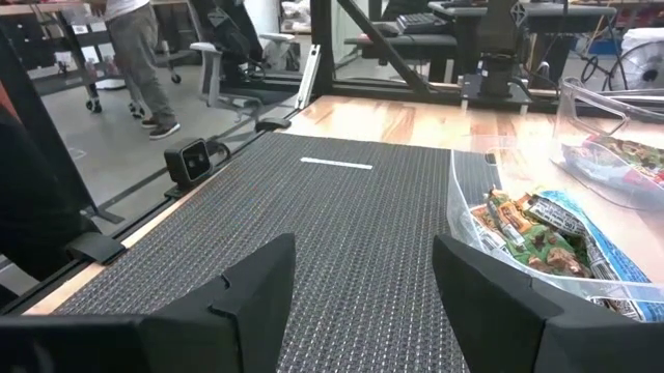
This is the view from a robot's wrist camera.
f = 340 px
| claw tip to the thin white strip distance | 0.38 m |
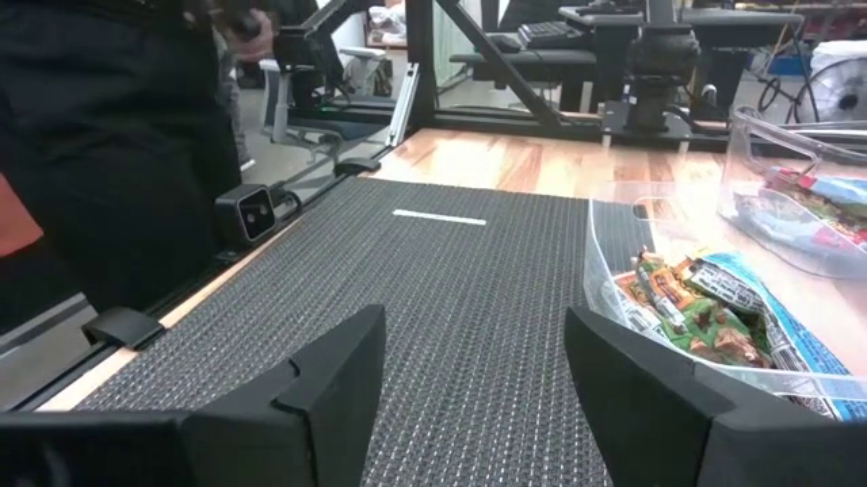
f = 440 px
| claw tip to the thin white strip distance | 0.39 m |
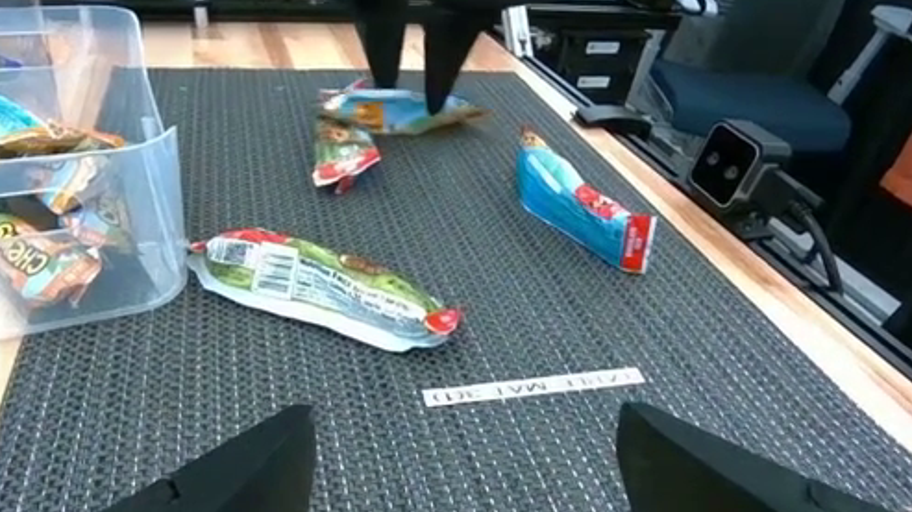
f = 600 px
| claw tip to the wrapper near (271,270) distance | 0.19 m |
